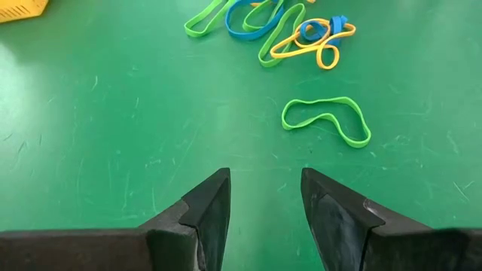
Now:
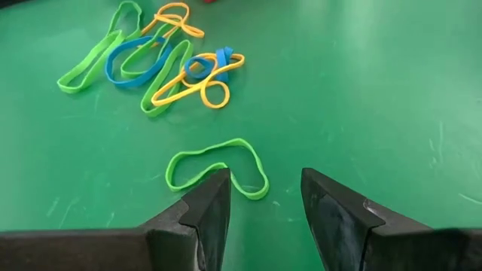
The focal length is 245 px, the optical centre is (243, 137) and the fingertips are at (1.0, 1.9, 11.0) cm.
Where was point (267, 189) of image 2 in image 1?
[368, 141]
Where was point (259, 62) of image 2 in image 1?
[366, 34]
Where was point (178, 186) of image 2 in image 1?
[292, 125]
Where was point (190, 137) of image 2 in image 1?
[301, 88]
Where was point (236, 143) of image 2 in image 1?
[342, 101]
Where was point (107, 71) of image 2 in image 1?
[226, 21]
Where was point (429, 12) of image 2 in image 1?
out of view
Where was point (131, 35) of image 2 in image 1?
out of view
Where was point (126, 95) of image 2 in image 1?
[242, 45]
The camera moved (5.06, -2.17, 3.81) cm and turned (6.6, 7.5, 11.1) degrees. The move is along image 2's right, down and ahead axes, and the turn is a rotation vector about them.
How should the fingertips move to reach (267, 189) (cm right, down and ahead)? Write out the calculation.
Same point in image 1: (368, 141)
Lens distortion: small
Corrected for the turn = (368, 141) rotated by (-6.6, -7.5, -11.1) degrees = (332, 148)
Parallax in x = 332 - 267 = 65 px
Pixels from centre = 332 - 243 = 89 px
Depth = (focal length * move right - pixels from centre * move ahead) / parallax = (245 * 5.06 - 89 * 3.81) / 65 = (1239.7 - 339.09) / 65 = 900.61 / 65 = 13.9 cm
Right of the camera = (x - centre x) * depth / focal length = (267 - 243) * 13.9 / 245 = 1.4 cm
Down from the camera = (y - centre y) * depth / focal length = (189 - 137) * 13.9 / 245 = 3.0 cm
Offset = (right, down, depth) - fingertips = (1.4, 3.0, 13.9) - (1.0, 1.9, 11.0) = (0.4, 1.1, 2.9) cm
Between the fingers? no
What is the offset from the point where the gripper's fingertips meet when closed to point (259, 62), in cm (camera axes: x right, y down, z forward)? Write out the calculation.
Same point in image 1: (366, 34)
Lens distortion: small
Corrected for the turn = (366, 34) rotated by (-6.6, -7.5, -11.1) degrees = (307, 53)
Parallax in x = 307 - 259 = 48 px
Pixels from centre = 307 - 243 = 64 px
Depth = (focal length * move right - pixels from centre * move ahead) / parallax = (245 * 5.06 - 64 * 3.81) / 48 = (1239.7 - 243.84) / 48 = 995.86 / 48 = 20.7 cm
Right of the camera = (x - centre x) * depth / focal length = (259 - 243) * 20.7 / 245 = 1.4 cm
Down from the camera = (y - centre y) * depth / focal length = (62 - 137) * 20.7 / 245 = -6.3 cm
Offset = (right, down, depth) - fingertips = (1.4, -6.3, 20.7) - (1.0, 1.9, 11.0) = (0.4, -8.2, 9.7) cm
Between the fingers? no
